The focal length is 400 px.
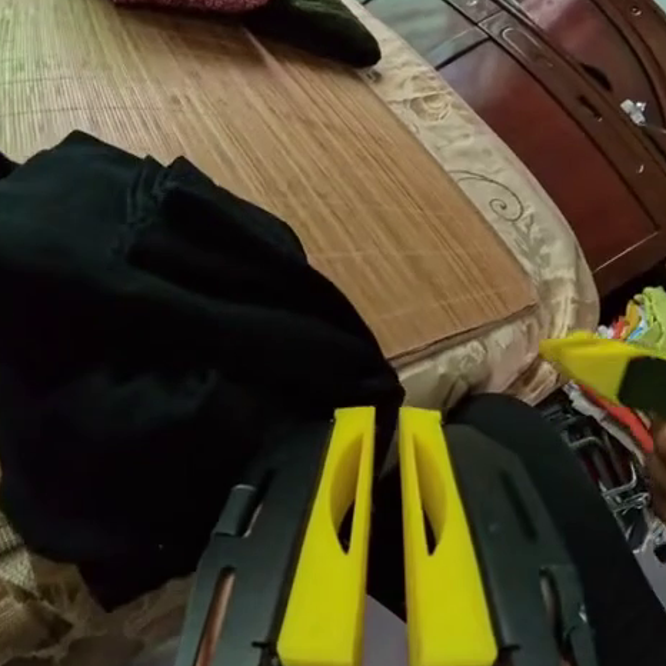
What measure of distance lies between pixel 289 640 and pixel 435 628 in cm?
2.6

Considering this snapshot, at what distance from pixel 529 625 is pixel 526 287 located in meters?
0.62

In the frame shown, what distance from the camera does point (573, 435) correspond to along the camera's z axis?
2.076 ft

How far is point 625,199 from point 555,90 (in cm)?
29.6

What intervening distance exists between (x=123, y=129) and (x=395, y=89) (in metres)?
0.67

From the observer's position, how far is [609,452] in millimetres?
580

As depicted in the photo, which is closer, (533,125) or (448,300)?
(448,300)

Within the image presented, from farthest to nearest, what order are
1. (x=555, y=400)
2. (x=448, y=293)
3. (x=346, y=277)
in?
(x=555, y=400)
(x=448, y=293)
(x=346, y=277)

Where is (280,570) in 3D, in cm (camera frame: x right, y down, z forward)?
(-1.1, 4.4, 6.7)

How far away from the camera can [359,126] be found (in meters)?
0.61

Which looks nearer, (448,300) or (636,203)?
(448,300)

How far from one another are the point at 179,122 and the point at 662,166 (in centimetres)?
88.8

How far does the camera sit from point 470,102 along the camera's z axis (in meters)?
0.84

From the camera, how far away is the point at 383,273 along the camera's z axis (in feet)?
1.28

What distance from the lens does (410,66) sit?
84.2 cm

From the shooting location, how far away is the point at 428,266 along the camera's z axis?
45.2 centimetres

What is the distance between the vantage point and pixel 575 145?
73.5cm

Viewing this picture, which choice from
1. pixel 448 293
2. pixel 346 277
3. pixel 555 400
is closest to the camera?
pixel 346 277

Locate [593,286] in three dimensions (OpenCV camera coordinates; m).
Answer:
(0.504, -0.113, 0.692)

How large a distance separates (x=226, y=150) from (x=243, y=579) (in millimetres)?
392

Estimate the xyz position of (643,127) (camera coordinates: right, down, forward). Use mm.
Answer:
(692, -528, 719)

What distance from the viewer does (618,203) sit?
2.277 feet

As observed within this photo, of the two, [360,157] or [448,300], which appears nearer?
[448,300]
